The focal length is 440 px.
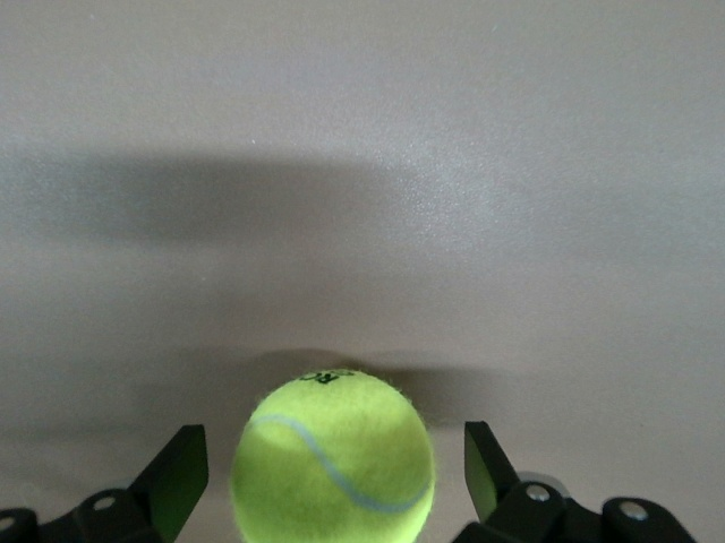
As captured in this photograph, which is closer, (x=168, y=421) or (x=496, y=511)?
(x=496, y=511)

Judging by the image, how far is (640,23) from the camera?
160mm

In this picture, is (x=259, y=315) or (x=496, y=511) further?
(x=259, y=315)

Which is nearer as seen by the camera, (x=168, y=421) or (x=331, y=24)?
(x=331, y=24)

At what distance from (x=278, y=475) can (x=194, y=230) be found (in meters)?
0.091

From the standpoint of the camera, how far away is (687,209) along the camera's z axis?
0.570 feet

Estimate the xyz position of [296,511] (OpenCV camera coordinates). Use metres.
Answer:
(-0.019, 0.066, 0.121)

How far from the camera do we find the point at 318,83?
155 millimetres

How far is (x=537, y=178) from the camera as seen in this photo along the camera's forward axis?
167 millimetres

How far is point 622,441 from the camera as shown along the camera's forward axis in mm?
190

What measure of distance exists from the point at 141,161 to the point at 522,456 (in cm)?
19.2

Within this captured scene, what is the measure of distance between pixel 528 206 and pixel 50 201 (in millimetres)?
176

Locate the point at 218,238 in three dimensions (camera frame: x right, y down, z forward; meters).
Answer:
(-0.055, -0.013, 0.162)

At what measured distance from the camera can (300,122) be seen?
157 millimetres

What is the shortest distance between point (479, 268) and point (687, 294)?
0.294ft

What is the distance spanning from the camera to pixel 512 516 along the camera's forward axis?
0.096 meters

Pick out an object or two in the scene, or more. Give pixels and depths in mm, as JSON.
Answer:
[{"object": "yellow-green felt tennis ball", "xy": [333, 454], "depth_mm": 124}]

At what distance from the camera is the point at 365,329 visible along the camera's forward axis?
172 mm
